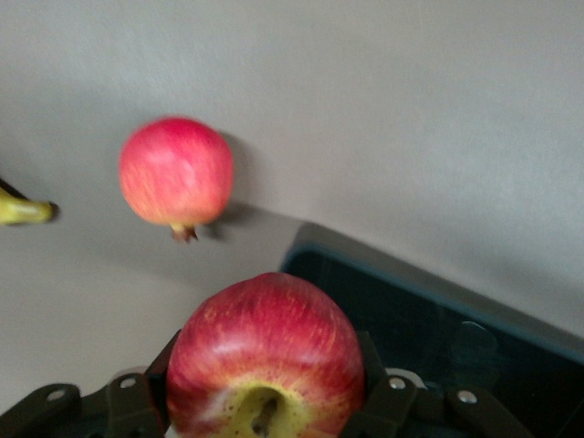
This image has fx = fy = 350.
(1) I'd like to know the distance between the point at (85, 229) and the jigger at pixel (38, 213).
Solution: I don't see the jigger anywhere in the frame.
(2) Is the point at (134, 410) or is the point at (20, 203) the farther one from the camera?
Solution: Looks like the point at (20, 203).
